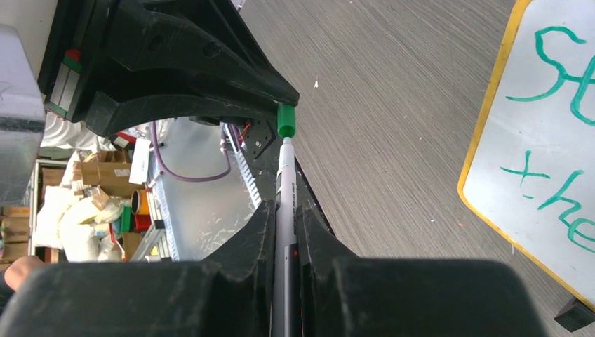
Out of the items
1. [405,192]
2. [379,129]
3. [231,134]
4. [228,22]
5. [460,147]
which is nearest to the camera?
[228,22]

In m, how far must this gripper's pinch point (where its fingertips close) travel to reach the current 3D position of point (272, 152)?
0.399

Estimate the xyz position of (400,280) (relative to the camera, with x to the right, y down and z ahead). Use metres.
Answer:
(0.012, 0.012, 0.033)

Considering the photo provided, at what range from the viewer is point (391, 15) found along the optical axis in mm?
395

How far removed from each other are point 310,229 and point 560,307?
28.6 cm

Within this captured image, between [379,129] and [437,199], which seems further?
[379,129]

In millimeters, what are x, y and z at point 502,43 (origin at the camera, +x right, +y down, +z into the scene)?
(118, -72, 170)

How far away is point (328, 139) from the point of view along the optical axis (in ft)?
1.499

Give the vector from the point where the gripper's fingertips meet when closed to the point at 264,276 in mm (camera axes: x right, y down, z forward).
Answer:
(-5, 9, -70)

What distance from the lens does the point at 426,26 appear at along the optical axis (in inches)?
14.15

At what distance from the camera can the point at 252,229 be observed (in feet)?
0.344

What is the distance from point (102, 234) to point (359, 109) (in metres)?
2.817

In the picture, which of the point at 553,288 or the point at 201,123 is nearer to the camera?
the point at 553,288

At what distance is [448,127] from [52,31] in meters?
0.342

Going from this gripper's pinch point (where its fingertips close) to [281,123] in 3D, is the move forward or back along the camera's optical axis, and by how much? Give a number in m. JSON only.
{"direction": "forward", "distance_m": 0.036}

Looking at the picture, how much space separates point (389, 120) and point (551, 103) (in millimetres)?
224

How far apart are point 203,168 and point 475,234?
0.590 m

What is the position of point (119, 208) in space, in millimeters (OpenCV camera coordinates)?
(-1520, 314, 2630)

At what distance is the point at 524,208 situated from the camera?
228mm

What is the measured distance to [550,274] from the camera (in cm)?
24.4

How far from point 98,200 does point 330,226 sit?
8.889 ft

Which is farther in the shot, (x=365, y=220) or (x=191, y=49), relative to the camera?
(x=365, y=220)

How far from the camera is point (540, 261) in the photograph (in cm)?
24.6

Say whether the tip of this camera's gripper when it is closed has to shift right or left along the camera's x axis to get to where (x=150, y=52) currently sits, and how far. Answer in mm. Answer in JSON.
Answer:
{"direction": "left", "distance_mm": 51}

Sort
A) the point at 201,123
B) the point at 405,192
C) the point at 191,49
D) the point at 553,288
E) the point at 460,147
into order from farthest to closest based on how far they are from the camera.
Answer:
the point at 201,123 → the point at 405,192 → the point at 460,147 → the point at 553,288 → the point at 191,49

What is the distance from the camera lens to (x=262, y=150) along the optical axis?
1.838ft

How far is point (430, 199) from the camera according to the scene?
0.341m
